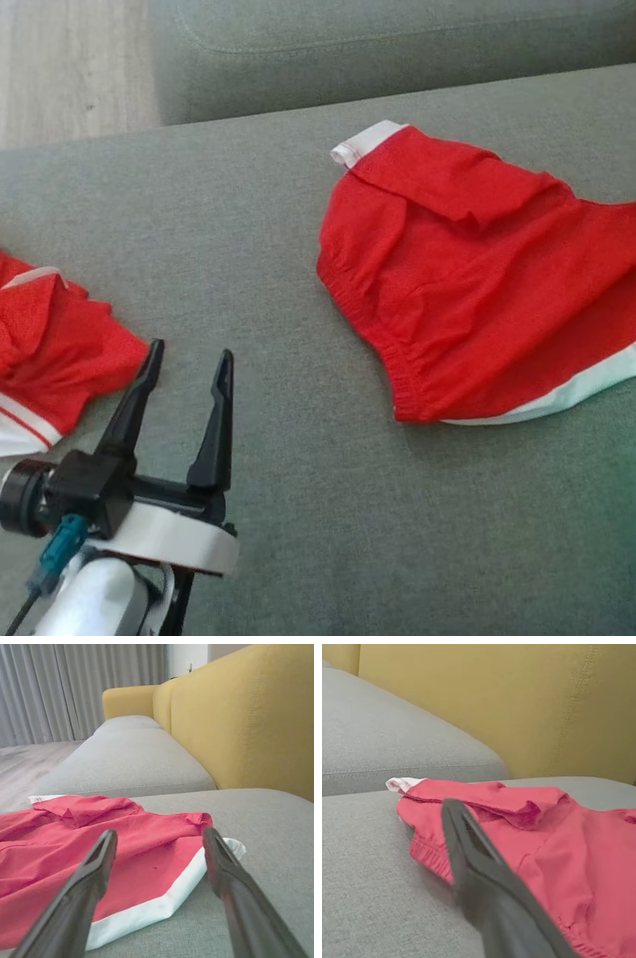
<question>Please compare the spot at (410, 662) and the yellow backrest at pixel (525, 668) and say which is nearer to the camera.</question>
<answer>The yellow backrest at pixel (525, 668)</answer>
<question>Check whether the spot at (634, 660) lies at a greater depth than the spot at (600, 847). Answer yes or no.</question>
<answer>Yes</answer>
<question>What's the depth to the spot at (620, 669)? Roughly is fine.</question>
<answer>0.77 m</answer>
